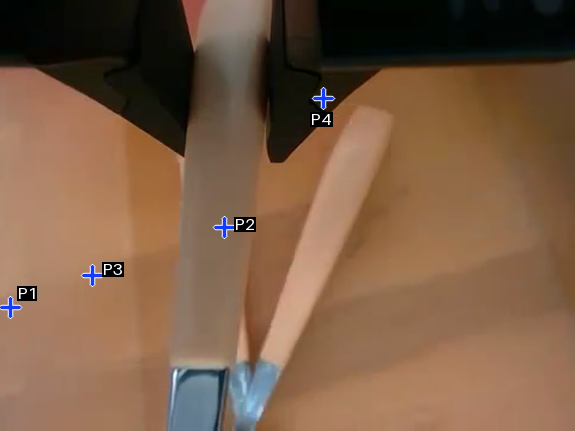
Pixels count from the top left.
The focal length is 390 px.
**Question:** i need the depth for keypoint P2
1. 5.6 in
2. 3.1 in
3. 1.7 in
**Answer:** 2.

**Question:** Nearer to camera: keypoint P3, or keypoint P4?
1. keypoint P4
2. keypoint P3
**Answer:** 1.

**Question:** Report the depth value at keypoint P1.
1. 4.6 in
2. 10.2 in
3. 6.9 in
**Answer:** 3.

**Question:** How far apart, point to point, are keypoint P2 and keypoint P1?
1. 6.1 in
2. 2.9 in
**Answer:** 1.

